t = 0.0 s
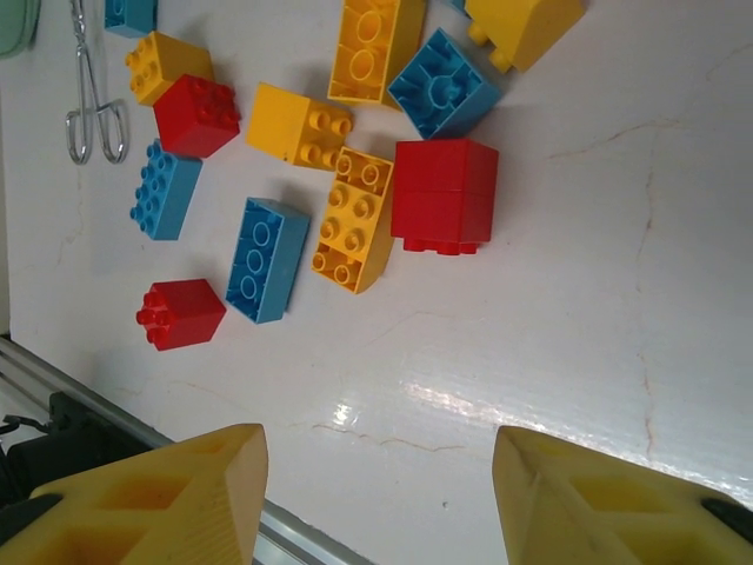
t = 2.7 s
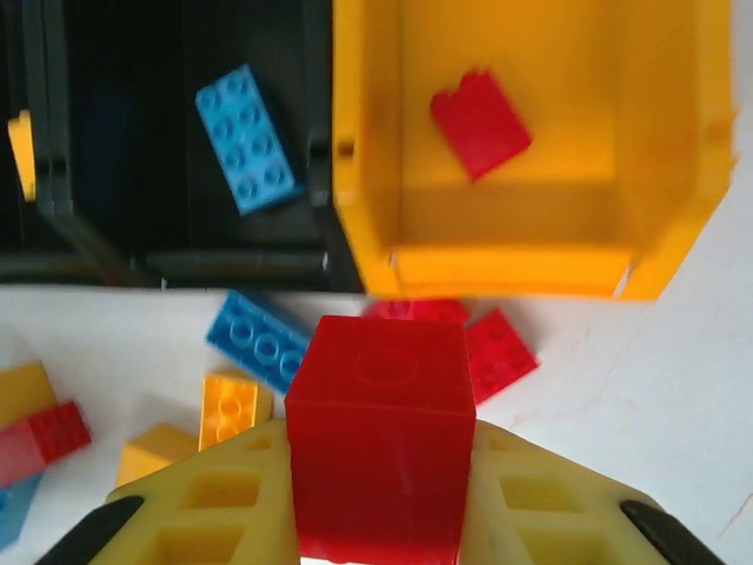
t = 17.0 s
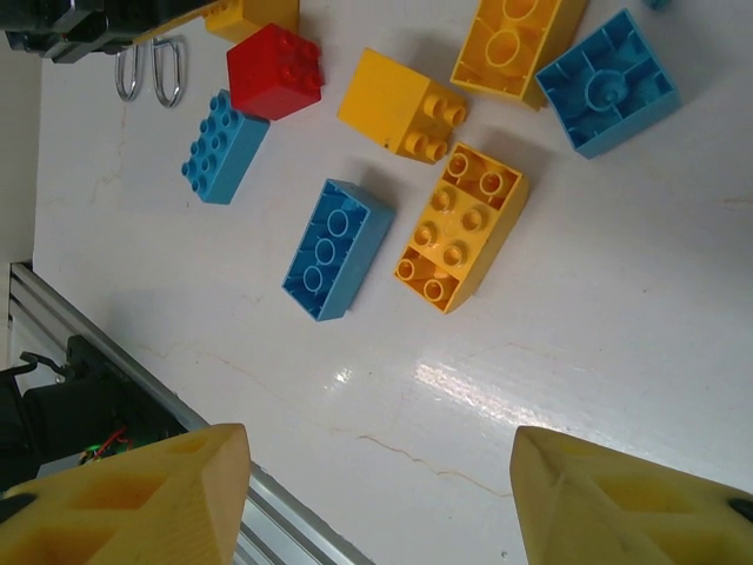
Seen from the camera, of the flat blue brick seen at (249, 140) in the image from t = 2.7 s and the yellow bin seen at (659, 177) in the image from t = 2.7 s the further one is the flat blue brick.
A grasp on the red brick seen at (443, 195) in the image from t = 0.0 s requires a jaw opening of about 4.2 cm.
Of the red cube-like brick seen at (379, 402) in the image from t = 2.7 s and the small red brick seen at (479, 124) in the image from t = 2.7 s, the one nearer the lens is the red cube-like brick.
